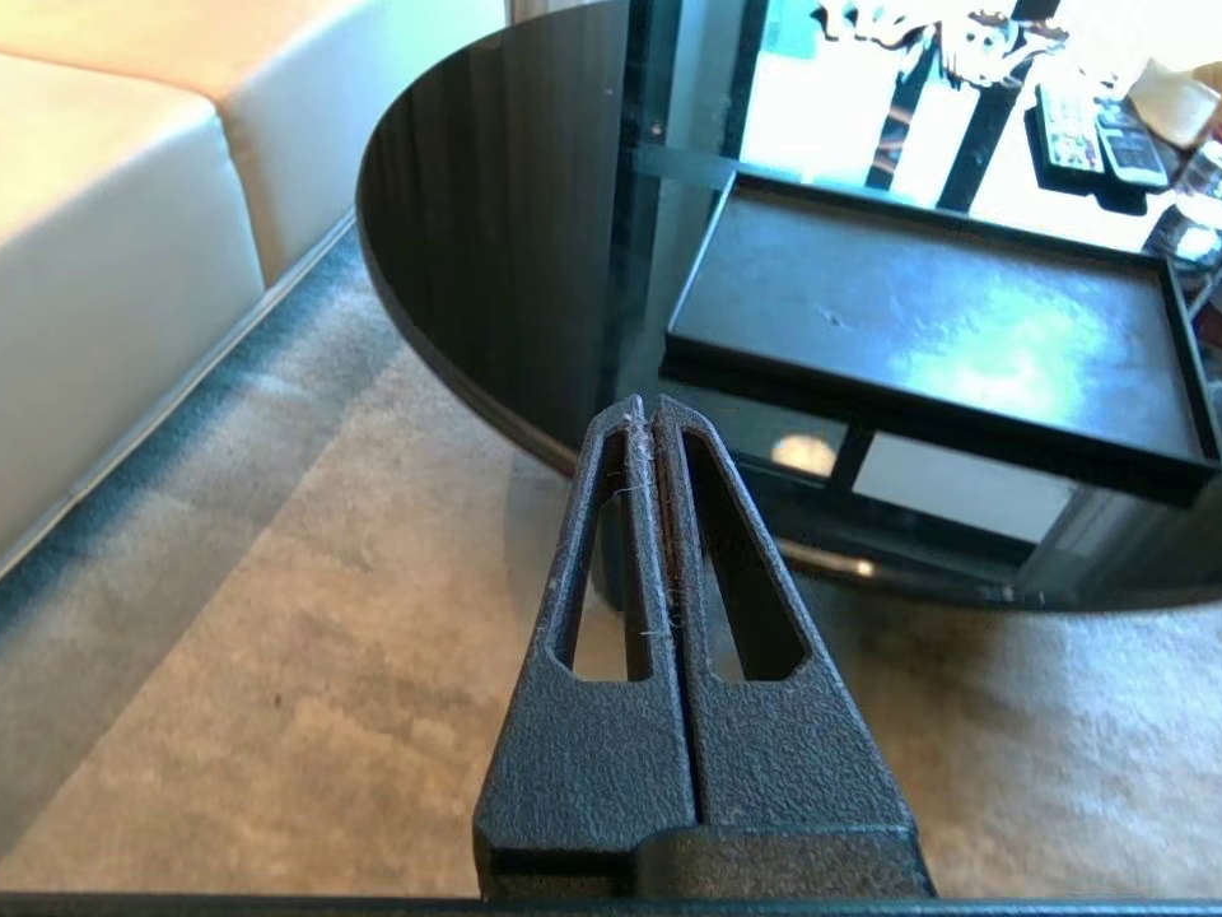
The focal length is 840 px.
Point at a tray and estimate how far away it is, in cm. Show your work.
Location: (987, 339)
Opposite edges: (695, 263), (1205, 391)
Size in pixels = sqrt((1205 - 695)**2 + (391 - 263)**2) = 526 px
True size ~ 35.9 cm
Distance from the camera = focal length * true size / size in pixels = 840 * 35.9 / 526 = 57.3 cm
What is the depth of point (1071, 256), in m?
0.668
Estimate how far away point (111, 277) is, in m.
0.819
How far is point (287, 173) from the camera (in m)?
1.043
